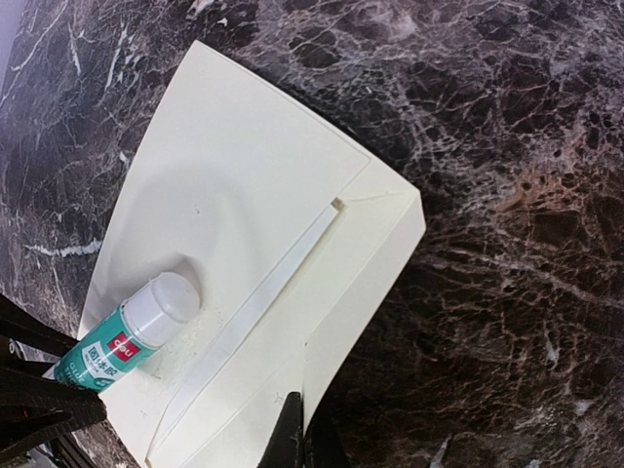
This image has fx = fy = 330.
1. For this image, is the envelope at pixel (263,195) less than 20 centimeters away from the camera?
Yes
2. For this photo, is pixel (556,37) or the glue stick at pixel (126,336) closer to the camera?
Pixel (556,37)
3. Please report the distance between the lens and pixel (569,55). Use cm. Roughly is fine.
6 centimeters
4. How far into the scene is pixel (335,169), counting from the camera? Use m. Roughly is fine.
0.09 meters
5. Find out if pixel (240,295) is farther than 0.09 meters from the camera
Yes
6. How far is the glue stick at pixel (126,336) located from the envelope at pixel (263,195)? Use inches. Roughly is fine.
3 inches
